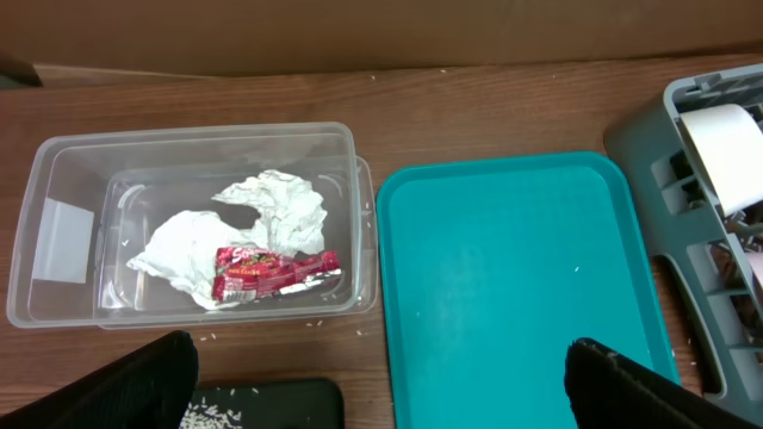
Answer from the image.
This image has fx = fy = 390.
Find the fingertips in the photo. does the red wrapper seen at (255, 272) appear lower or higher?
higher
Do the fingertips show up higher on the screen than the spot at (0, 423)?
yes
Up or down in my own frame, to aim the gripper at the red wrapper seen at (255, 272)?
down
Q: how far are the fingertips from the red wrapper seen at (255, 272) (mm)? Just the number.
349
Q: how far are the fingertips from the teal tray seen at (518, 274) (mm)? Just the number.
390
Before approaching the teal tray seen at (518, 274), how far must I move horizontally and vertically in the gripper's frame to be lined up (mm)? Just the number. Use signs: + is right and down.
156, 188
